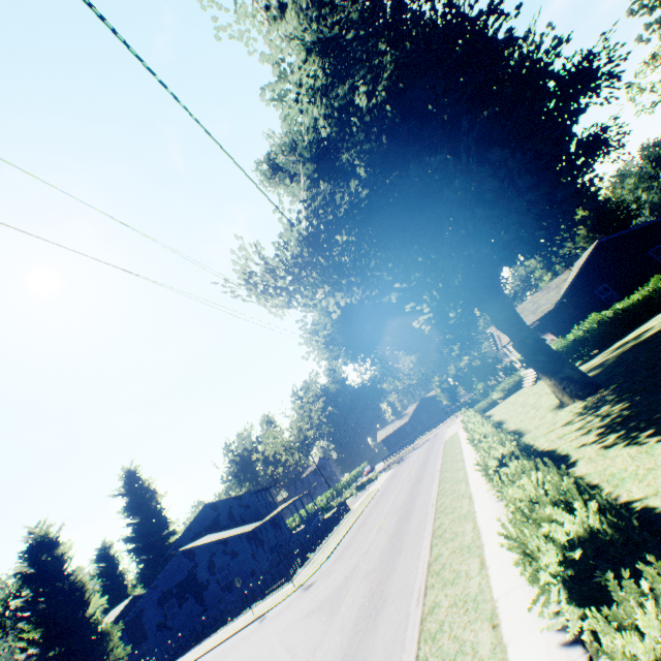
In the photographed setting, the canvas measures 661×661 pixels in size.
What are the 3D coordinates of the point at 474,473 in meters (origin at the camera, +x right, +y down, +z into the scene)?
(7.15, 7.10, 16.41)

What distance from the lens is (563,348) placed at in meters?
25.4

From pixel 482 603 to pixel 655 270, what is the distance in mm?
32743

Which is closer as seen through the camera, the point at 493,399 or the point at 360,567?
the point at 360,567

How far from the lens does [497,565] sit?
7816 millimetres

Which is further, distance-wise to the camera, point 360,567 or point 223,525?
point 223,525

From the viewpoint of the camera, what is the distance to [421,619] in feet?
25.7

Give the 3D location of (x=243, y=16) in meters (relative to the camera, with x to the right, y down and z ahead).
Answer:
(-3.46, -12.47, 13.11)

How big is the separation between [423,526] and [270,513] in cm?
2848

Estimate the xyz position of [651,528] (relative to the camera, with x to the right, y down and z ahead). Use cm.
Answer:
(539, 333, 556)

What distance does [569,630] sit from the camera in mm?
4984

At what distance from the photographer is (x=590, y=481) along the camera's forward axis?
8.70 metres

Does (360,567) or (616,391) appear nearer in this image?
(616,391)

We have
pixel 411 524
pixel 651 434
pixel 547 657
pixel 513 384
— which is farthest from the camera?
pixel 513 384

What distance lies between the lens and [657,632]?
3141mm

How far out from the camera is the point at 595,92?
18.7m

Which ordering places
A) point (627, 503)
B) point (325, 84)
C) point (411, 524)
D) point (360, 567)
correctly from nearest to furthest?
point (627, 503) < point (325, 84) < point (360, 567) < point (411, 524)

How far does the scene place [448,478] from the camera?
19000mm

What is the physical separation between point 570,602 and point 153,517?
64514mm

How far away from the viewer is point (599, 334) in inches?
969

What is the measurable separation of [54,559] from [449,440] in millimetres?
37830

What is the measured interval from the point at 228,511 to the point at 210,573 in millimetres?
10936

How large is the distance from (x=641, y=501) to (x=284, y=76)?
17.9m
